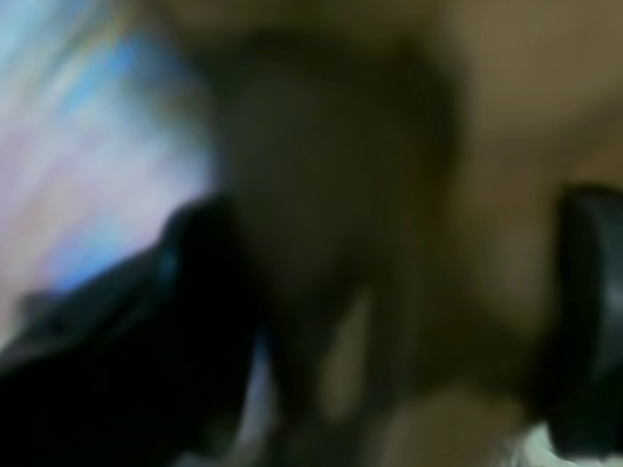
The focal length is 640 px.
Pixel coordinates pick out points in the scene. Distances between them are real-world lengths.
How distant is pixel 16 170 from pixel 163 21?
0.124 feet

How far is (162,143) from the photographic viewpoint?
11.2 centimetres

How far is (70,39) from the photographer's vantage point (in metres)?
0.11

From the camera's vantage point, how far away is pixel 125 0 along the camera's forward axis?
0.11 m

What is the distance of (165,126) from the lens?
0.364ft

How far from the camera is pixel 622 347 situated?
0.247 feet

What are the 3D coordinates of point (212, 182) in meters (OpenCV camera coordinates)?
(-0.015, -0.008, 0.106)

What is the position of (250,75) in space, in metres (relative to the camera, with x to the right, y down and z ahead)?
(-0.009, -0.024, 0.101)

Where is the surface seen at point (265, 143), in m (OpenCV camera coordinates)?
(-0.007, -0.014, 0.103)

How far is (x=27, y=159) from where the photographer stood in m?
0.12

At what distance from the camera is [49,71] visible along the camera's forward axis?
112 mm

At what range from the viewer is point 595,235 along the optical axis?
7.9 cm

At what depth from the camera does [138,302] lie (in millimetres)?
85
